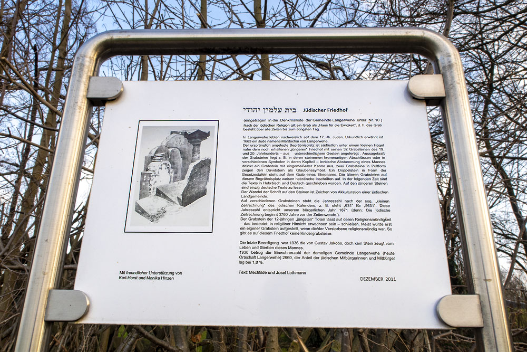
In camera coordinates, the metal clamp @ (460,311) has a depth of 65.4 cm.
The direct distance between the information sign @ (264,207) and the metal clamp @ (460,311) works out to 33.1 cm.
Pixel (91,222) sits 71.4 cm from the camera.
Pixel (386,136) and pixel (251,43) are 30.0 cm apart.
The actual distance between pixel (91,222) and pixel (238,92) is close to 33.6 cm.
Of pixel (251,43) and the information sign, nearest the camera position is the information sign.
The distance from the camera to pixel (238,92) is 79.8 cm.
